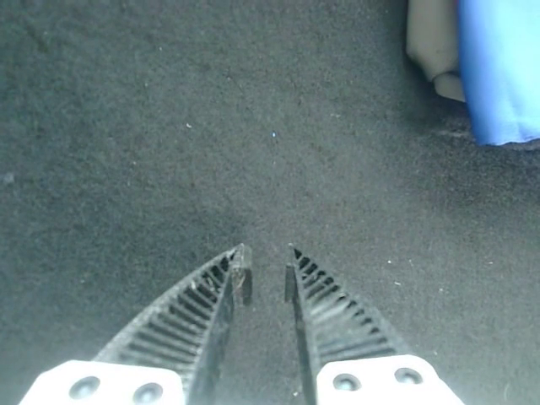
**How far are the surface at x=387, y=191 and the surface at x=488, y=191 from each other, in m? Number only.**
0.048

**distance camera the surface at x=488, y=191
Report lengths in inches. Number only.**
6.8

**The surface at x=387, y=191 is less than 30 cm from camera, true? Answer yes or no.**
Yes.

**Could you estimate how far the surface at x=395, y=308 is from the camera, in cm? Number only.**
15.4

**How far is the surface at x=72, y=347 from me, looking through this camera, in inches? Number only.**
5.3

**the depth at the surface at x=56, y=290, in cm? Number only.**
13.7

